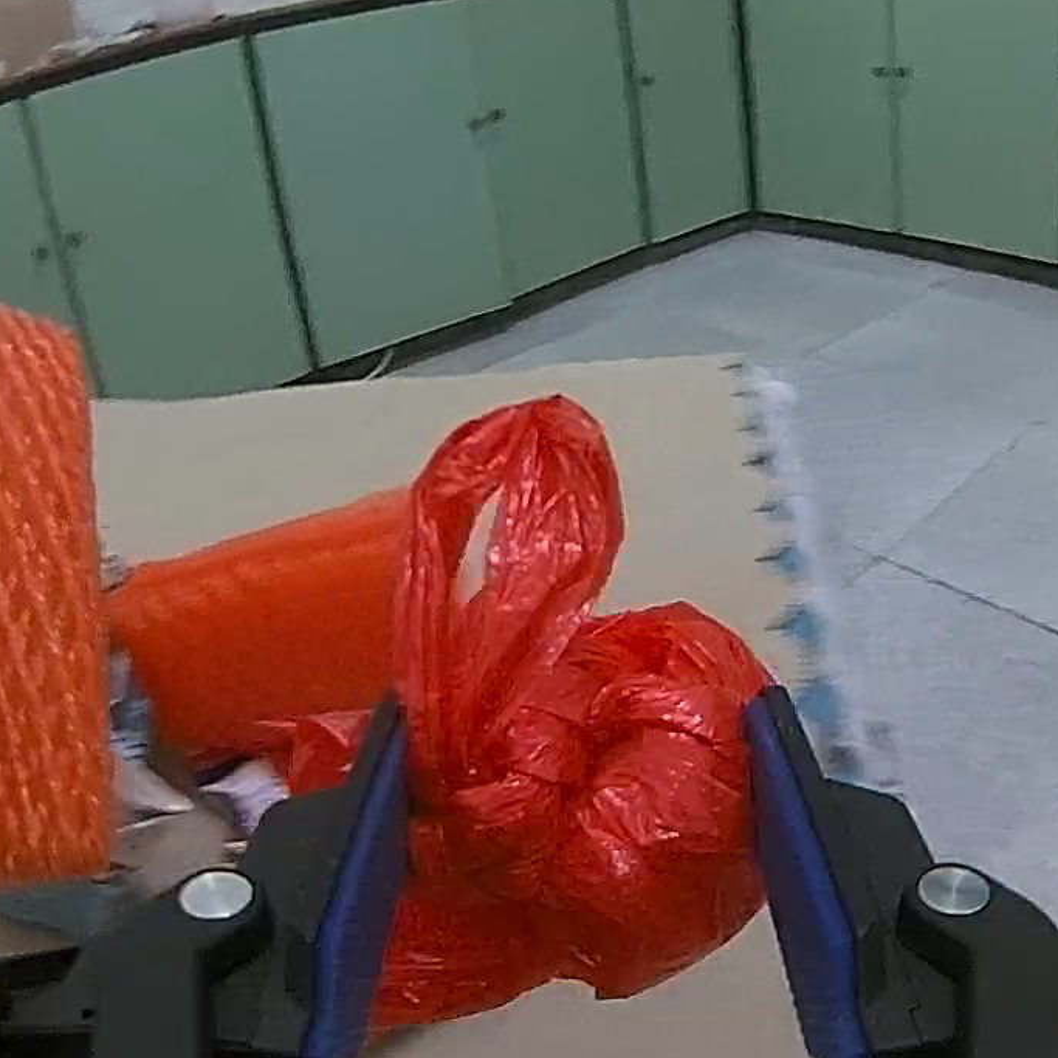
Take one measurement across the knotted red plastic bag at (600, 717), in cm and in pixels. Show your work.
True size ≈ 4.1 cm
Edge pixels: (405, 708), (739, 724)
Apparent size = √((739 − 405)² + (724 − 708)²) = 334 px
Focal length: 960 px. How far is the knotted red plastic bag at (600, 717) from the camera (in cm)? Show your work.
Depth = focal length × true size ÷ apparent size = 960 × 4.1 ÷ 334 = 11.8 cm
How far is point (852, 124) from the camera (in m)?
2.25
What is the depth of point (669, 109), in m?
2.31
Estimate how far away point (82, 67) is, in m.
1.38
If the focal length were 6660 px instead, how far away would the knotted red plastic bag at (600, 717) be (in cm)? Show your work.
Depth = focal length × true size ÷ apparent size = 6660 × 4.1 ÷ 334 = 81.8 cm
